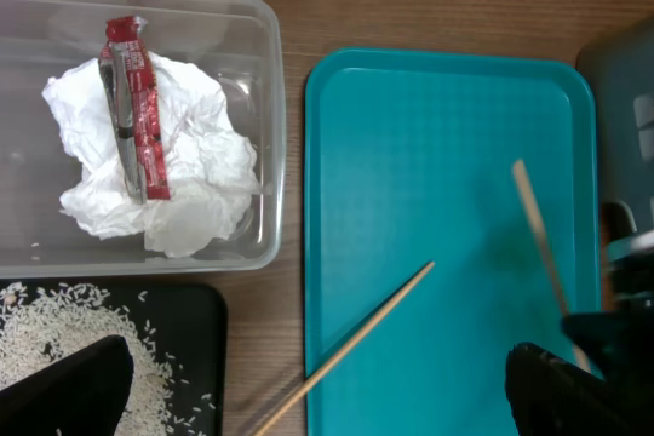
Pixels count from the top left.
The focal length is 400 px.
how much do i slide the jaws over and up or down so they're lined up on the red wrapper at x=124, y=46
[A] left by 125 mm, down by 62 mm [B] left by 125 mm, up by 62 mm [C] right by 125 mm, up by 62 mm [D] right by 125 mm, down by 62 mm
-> [B]
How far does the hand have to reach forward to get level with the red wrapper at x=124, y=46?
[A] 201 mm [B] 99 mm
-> [A]
